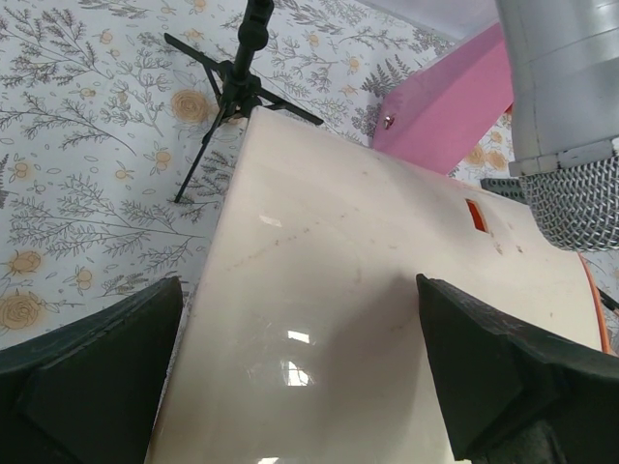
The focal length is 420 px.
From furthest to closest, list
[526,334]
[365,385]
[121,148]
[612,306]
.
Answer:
[612,306], [121,148], [365,385], [526,334]

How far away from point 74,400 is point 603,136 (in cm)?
14.5

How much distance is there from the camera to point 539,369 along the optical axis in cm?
7.6

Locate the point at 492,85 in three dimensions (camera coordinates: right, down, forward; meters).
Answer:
(0.166, -0.133, 0.377)

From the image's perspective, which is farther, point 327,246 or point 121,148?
point 121,148

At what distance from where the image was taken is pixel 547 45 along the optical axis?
0.409ft

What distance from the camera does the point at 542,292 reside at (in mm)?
175

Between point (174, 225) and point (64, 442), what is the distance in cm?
32.0

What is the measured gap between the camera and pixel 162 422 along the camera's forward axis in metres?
0.114

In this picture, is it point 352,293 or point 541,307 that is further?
point 541,307

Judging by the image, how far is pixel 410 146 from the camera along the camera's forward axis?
0.441m

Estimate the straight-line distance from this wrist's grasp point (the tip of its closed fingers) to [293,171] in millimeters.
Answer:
44

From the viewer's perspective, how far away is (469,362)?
10.7 centimetres

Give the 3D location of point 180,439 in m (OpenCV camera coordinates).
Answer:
(-0.036, 0.058, 0.114)

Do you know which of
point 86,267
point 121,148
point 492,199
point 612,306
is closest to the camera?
point 492,199

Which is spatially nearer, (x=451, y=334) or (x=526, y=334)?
(x=526, y=334)

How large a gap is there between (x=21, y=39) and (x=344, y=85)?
1.100 ft

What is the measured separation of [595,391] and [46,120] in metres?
0.433

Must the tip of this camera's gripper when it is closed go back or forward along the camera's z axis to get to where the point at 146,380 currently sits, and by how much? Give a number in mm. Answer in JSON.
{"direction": "back", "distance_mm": 37}

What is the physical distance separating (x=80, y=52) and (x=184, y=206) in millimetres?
184

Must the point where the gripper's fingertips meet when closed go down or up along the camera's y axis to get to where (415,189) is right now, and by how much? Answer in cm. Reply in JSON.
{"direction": "up", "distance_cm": 3.8}

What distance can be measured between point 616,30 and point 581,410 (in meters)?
0.112

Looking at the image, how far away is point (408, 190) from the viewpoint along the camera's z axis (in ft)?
0.581

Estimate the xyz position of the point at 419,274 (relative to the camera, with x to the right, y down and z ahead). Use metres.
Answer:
(0.040, 0.016, 0.153)

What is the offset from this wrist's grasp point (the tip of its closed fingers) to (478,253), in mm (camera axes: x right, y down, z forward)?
(73, -11, 23)

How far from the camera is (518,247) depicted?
18.4cm

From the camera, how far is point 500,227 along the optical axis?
187 millimetres
